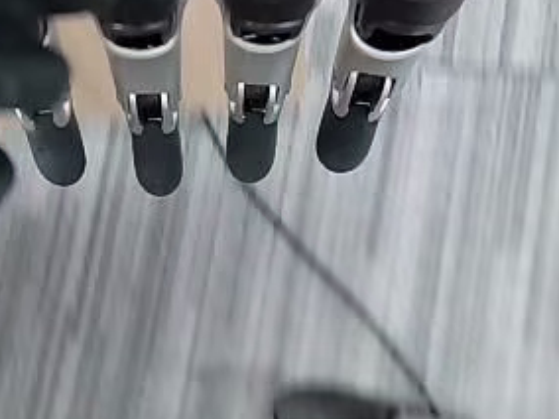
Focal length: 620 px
<question>Compared with the spot at pixel (4,294), is the spot at pixel (378,71) closer to the camera? Yes or no?</question>
<answer>yes</answer>
<question>What's the camera depth reading for the spot at pixel (390,270)? Measure in mm. Digits only.</question>
<answer>632</answer>
<question>I'd like the distance from the camera to the spot at pixel (6,246). Measure in mm. Digits only.</question>
<answer>618</answer>
<question>How far back from the lens is the spot at pixel (52,240)? Measure in mm. Digits only.</question>
<answer>623</answer>
<question>How far away from the viewer does the spot at pixel (380,276) sit? Measure in mm. Digits only.</question>
<answer>630</answer>
<question>Estimate the distance from the camera to the spot at pixel (435,270). Measure in mm. Digits only.</question>
<answer>634</answer>
<question>Compute the norm of the vector from the spot at pixel (6,246) to the spot at pixel (378,71). Measure in mm. Digits only.</question>
<answer>560</answer>
